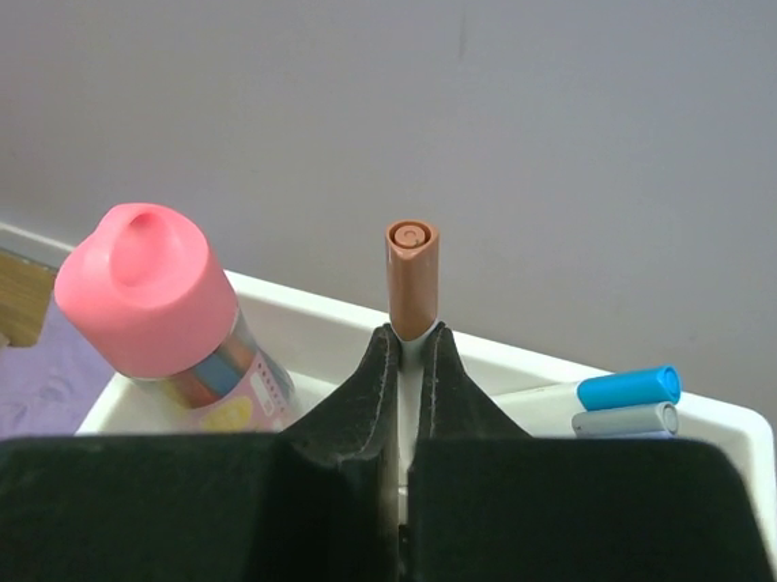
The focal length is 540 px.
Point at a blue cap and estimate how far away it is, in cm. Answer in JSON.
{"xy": [657, 384], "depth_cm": 15.9}
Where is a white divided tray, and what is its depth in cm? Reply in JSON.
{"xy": [316, 335], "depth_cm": 22.5}
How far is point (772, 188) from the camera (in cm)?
23.2
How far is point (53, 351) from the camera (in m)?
0.481
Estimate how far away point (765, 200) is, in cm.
23.8
